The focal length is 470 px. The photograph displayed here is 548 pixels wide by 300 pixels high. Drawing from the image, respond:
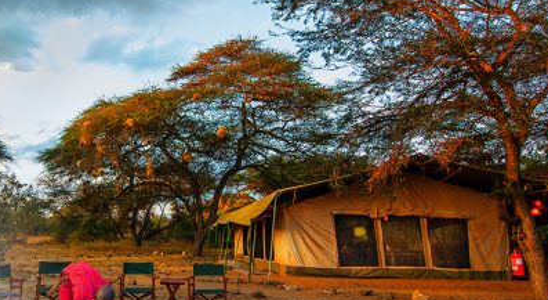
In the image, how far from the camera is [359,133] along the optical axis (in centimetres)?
927

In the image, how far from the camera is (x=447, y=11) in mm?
7938

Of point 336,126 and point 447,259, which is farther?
point 447,259

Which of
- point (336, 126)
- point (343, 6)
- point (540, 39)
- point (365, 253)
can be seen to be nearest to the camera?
point (540, 39)

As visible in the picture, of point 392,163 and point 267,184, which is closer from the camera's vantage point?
point 392,163

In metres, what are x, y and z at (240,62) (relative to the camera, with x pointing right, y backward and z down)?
(-1.29, -17.11, -3.13)

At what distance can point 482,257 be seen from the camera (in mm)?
13139

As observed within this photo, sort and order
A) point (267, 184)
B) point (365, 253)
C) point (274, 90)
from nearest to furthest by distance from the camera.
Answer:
point (365, 253) < point (274, 90) < point (267, 184)

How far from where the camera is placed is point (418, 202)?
12880mm

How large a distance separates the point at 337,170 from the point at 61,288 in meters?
6.90

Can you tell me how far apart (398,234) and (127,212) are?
1511 centimetres

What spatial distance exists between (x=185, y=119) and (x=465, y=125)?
443 inches

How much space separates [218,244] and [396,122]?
621 inches

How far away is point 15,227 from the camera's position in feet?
36.8

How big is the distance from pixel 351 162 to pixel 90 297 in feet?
23.7

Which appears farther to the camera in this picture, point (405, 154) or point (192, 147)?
point (192, 147)

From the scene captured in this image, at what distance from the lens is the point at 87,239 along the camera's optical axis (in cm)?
2502

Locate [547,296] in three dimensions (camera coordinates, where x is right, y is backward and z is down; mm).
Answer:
(4572, -8864, 2527)

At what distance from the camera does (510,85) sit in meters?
7.76

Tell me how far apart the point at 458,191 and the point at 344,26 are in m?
6.65

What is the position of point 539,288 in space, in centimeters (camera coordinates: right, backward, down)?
(447, -892, 241)

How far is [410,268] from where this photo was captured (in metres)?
12.6

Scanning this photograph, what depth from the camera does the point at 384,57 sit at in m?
8.47
